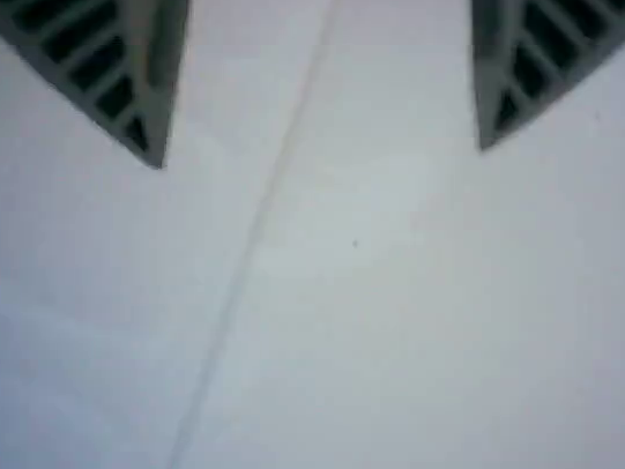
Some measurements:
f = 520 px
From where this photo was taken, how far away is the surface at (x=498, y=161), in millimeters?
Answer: The surface at (x=498, y=161) lies at roughly 266 mm from the camera.
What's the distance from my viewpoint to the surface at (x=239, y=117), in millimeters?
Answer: The surface at (x=239, y=117) has a depth from the camera of 263 mm.
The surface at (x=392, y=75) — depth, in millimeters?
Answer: The depth of the surface at (x=392, y=75) is 266 mm.
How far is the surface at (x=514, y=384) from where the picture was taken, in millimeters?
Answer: Looking through the camera, the surface at (x=514, y=384) is about 264 mm away.
